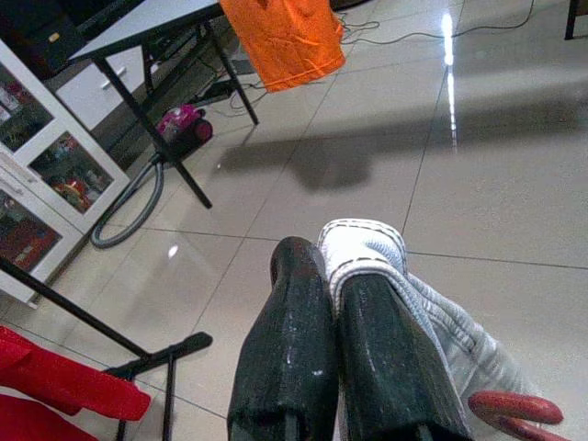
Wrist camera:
Input: Between the spot at column 442, row 161 and the spot at column 197, row 393, which is further from where the shot was taken? Tell me briefly.
Output: The spot at column 442, row 161 is the more distant one.
Input: Between the spot at column 64, row 159 and the spot at column 103, row 326, which is further from where the shot was taken? Tell me briefly.
Output: The spot at column 64, row 159 is the more distant one.
Input: I want to know how far the spot at column 216, row 339 is from the spot at column 197, row 393. Use cm. Tell me briefly.
Output: I get 15.2 cm.
Input: How far off is the spot at column 216, row 339 from whoever took this picture? Use cm. Tell me briefly.
Output: 109.6 cm or so.
Input: I want to know how far the spot at column 505, row 156 is from the spot at column 64, row 159. Use cm. Tell me briefly.
Output: About 164.3 cm apart.
Input: How far is the spot at column 505, row 156 from where the picture was taken? Use cm. Tell me briefly.
Output: Maybe 109.7 cm.
Input: Give me the depth of the spot at column 480, row 218. Use cm. Tell me briefly.
Output: The camera is 101.3 cm from the spot at column 480, row 218.
